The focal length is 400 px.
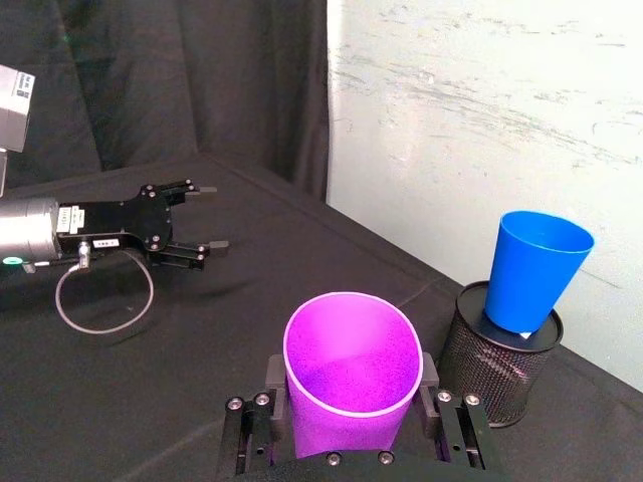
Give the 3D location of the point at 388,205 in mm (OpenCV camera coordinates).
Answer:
(165, -89, 965)

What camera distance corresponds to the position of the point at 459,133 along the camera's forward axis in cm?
75.0

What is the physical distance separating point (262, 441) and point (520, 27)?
70.7 cm

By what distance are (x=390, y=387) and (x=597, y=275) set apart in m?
0.618

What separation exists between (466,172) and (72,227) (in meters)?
0.661

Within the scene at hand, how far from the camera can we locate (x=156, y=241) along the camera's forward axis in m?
0.370

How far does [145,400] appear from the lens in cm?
34.7

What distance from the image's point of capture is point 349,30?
0.897m

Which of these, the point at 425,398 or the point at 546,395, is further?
the point at 546,395

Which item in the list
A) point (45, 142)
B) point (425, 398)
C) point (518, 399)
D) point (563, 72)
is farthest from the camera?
point (45, 142)

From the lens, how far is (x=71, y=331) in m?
0.408

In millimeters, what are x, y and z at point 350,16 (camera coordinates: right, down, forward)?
(66, -506, 882)

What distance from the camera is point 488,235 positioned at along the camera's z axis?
766mm

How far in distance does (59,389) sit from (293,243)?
0.327 meters

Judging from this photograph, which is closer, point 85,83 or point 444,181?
point 85,83

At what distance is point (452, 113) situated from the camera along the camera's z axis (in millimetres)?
749

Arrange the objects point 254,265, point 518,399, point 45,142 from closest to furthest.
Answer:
1. point 518,399
2. point 254,265
3. point 45,142

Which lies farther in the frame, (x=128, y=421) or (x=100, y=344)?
(x=100, y=344)

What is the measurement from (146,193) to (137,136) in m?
0.438

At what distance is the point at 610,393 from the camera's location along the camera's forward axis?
0.380 m

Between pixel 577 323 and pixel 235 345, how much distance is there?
0.597 m

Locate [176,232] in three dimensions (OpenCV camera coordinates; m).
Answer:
(-0.214, -0.014, 0.585)

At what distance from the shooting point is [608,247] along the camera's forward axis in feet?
1.976
